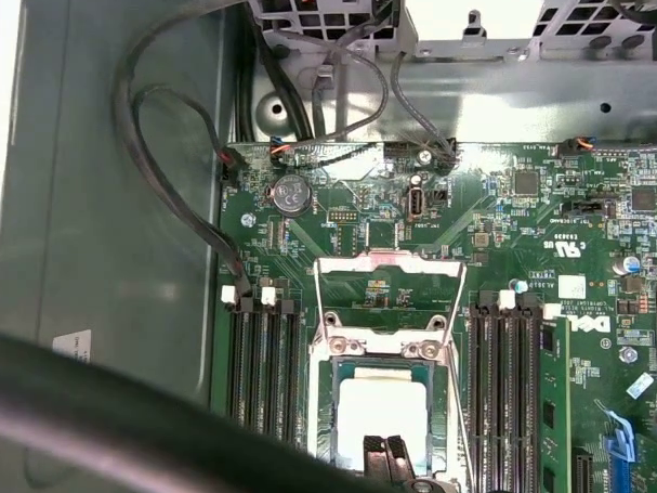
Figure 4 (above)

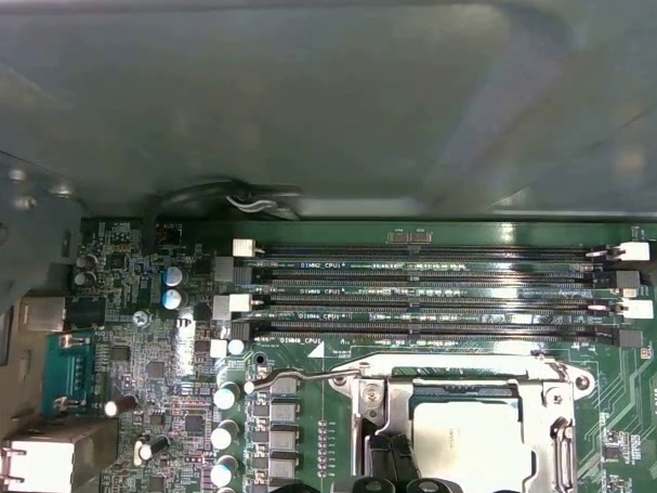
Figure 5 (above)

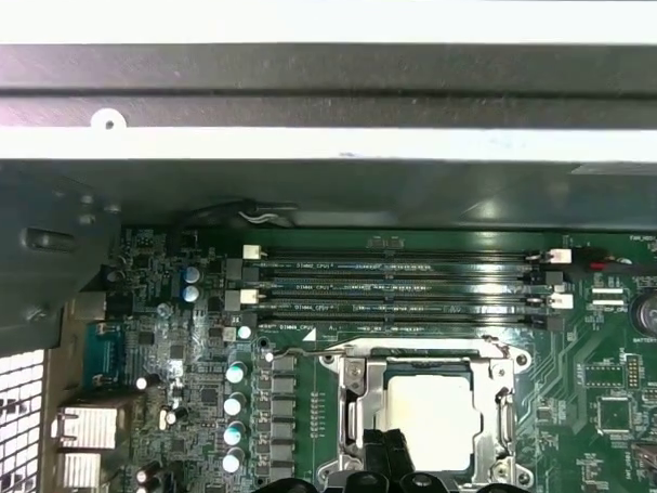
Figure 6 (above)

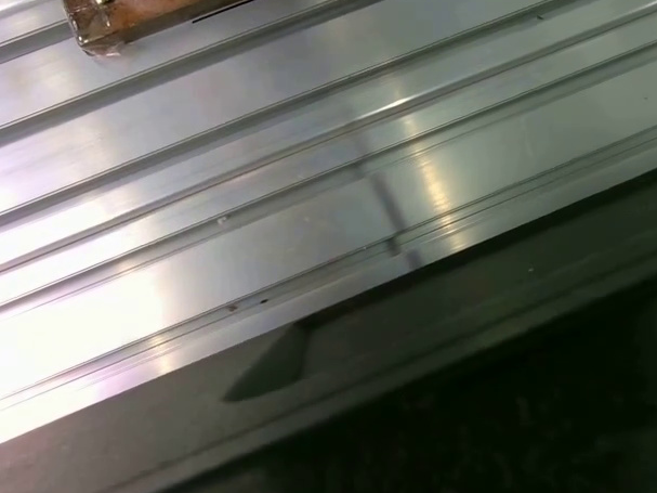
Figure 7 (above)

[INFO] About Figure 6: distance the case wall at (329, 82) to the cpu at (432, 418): 17.6 cm.
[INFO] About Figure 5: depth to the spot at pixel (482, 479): 15.6 cm.
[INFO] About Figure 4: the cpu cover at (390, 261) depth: 22.0 cm.
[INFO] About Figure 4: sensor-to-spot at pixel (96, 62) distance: 13.4 cm.
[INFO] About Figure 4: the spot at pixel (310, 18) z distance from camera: 22.9 cm.
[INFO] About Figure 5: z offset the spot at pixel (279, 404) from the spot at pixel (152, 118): 7.7 cm.
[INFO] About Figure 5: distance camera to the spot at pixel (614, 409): 16.3 cm.
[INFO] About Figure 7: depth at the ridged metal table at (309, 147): 21.5 cm.
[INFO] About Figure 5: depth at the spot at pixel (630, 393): 16.4 cm.
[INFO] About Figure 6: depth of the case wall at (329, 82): 6.6 cm.
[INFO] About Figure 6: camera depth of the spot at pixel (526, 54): 6.6 cm.
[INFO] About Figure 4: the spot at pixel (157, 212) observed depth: 17.5 cm.
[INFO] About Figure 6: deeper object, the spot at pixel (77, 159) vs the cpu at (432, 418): The cpu at (432, 418).
